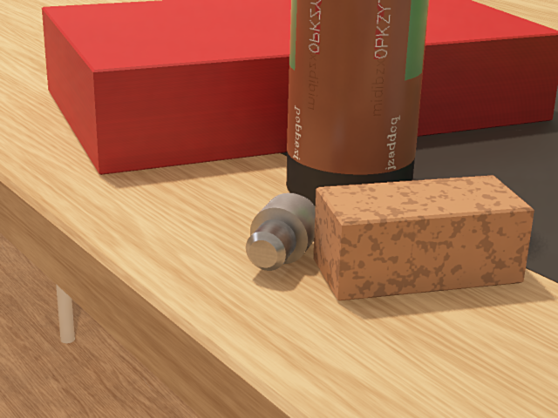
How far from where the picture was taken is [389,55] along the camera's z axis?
32.3 centimetres

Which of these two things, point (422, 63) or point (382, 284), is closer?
point (382, 284)

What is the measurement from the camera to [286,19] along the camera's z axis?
17.48 inches

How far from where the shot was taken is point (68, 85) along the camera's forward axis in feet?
1.356

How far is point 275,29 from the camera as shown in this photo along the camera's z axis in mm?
425

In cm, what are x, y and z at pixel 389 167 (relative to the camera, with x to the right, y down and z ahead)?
(4.1, -1.5, 34.2)

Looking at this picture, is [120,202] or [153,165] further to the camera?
[153,165]

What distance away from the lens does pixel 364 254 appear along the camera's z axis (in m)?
0.278

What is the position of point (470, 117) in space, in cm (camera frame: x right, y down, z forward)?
(8.9, -4.3, 43.1)

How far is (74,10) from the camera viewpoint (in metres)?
0.450

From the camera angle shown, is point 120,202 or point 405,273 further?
point 120,202

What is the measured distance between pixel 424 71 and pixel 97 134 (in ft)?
0.485

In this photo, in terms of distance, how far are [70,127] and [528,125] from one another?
21.7cm

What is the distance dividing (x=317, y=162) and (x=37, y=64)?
24.6 cm

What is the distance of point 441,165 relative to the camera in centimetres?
39.2

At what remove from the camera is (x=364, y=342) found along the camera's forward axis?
263 mm

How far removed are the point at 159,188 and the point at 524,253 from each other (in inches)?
5.71
